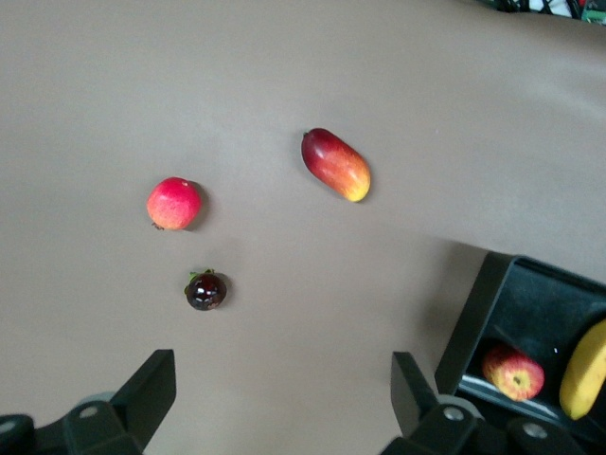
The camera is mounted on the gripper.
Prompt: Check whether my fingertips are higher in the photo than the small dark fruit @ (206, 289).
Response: no

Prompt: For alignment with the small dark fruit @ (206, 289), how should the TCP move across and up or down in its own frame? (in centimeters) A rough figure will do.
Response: 14 centimeters left, then 6 centimeters down

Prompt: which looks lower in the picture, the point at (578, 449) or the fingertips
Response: the point at (578, 449)

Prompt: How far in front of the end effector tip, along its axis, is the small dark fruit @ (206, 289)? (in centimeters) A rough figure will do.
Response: 39 centimeters

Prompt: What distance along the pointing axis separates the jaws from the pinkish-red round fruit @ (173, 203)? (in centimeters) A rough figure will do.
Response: 37 centimeters

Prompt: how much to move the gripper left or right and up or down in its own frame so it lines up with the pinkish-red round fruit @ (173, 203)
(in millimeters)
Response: 181 millimeters left, then 71 millimeters up

